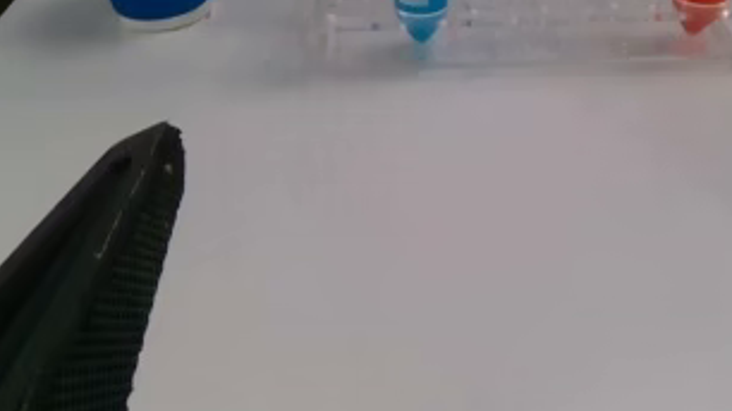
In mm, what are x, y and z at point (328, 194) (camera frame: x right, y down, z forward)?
(-16, -5, 346)

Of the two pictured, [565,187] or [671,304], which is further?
[565,187]

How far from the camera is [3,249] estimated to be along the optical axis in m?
0.332

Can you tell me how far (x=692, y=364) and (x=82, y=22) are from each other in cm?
39.4

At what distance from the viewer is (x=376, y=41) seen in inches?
16.80

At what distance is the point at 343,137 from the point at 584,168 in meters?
0.115

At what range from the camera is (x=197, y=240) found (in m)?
0.331

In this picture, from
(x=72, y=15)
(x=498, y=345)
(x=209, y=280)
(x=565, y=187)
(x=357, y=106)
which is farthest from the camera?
(x=72, y=15)

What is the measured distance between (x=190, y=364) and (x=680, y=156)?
0.232 meters

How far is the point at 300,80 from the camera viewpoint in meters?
0.415

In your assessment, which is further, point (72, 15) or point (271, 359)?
point (72, 15)

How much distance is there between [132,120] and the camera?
0.398 meters

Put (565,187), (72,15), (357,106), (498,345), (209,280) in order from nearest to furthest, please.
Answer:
(498,345)
(209,280)
(565,187)
(357,106)
(72,15)

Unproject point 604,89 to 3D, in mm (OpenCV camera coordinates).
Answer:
(123, -60, 392)

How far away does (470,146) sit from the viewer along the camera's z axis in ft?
1.197

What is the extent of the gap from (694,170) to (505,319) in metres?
0.124

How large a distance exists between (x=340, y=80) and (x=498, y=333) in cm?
18.3

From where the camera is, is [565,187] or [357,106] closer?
[565,187]

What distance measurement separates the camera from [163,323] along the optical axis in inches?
11.74

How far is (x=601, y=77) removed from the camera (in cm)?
39.9

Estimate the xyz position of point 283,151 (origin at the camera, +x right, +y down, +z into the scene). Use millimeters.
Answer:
(-39, -26, 371)

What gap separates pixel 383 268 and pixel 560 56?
175mm

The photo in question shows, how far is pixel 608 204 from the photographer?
32.9cm
